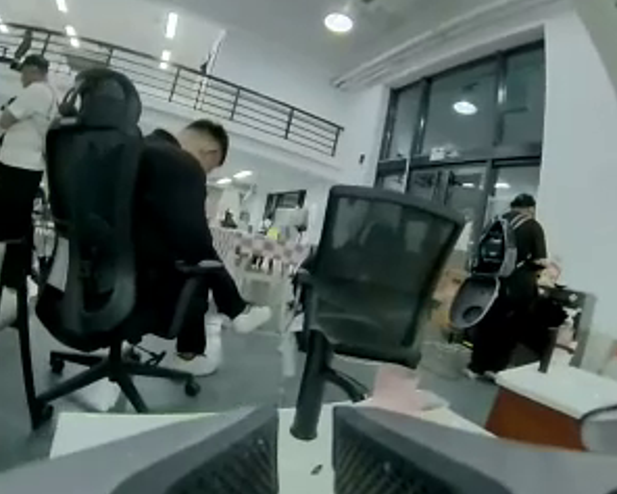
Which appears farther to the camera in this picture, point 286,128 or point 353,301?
point 286,128

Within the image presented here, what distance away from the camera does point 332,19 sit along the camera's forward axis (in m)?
4.829

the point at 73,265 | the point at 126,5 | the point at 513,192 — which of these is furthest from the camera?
the point at 126,5

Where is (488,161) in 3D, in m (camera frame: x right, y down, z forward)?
(2.575, -1.228, 4.072)

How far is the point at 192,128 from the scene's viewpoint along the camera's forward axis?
42.21 inches

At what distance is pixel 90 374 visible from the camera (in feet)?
3.157

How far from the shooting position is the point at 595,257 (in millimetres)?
2584

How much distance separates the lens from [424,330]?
1.113 metres

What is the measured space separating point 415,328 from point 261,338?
138.9 centimetres

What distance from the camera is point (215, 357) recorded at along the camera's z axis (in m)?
1.573

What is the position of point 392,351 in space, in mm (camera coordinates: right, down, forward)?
(305, 376, 1080)

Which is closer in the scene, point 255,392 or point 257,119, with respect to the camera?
point 255,392

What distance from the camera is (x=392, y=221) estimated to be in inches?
39.41

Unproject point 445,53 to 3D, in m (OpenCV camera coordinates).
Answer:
(2.283, -3.249, 4.553)

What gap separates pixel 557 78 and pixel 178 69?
5990mm

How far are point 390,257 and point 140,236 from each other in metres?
0.800

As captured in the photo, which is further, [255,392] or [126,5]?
[126,5]

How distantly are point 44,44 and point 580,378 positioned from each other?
7527 mm

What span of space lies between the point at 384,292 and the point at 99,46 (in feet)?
21.005

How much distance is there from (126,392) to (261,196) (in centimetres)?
588.6

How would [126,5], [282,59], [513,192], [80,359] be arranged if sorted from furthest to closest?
[282,59]
[126,5]
[513,192]
[80,359]

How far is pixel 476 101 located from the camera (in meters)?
4.445

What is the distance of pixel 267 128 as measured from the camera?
602.1 cm
